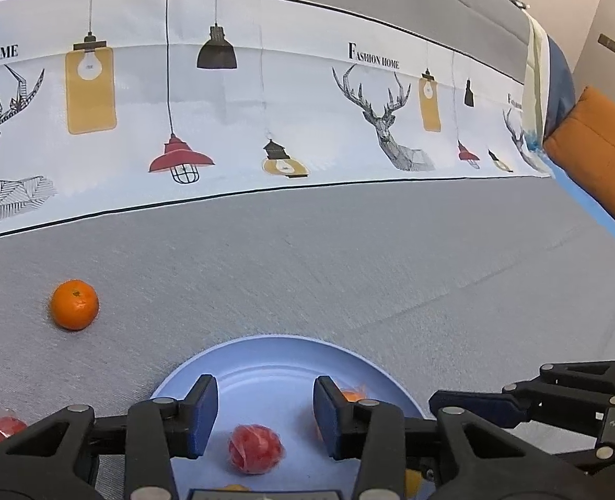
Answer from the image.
Query: Which is nearer to us in this shot, the spot at (452, 39) or the spot at (142, 47)?
Result: The spot at (142, 47).
Query: Does the camera see the spot at (344, 149) from a shorter distance than the spot at (6, 163)? (yes/no)
Result: No.
Query: I need the actual distance from the spot at (169, 52) to the spot at (142, 47), not the on-screen one. Give it in inches.
Result: 1.4 inches.
Query: Find the distance between the spot at (135, 135) and the camera. Give it in inches.
Result: 16.6 inches.
Query: How far back from the lens is the spot at (169, 52) (inches)?
Result: 16.9 inches.
Query: is the camera less than 40 inches away from the spot at (270, 174)
(yes/no)
Result: Yes.
